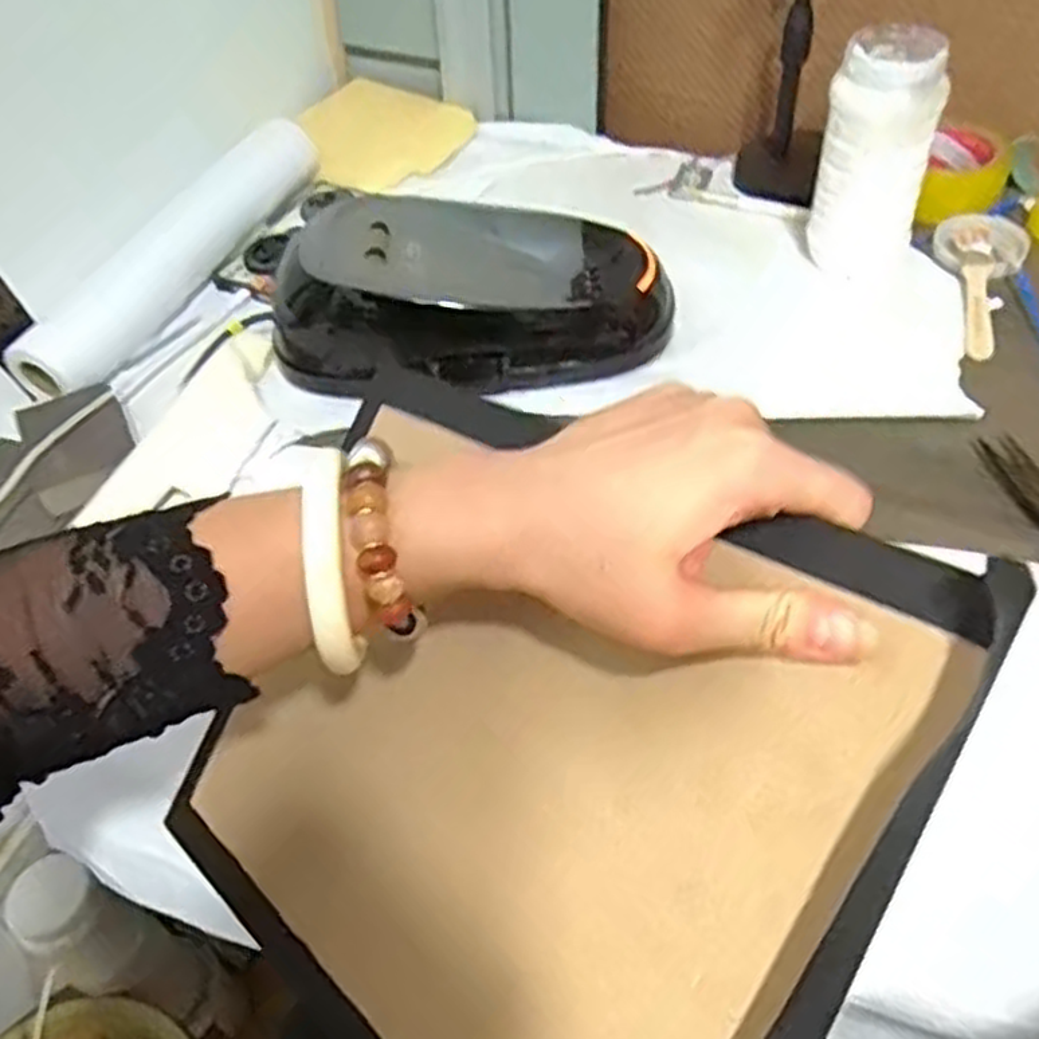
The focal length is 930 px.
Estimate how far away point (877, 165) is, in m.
0.677
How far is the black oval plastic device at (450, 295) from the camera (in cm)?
70.0
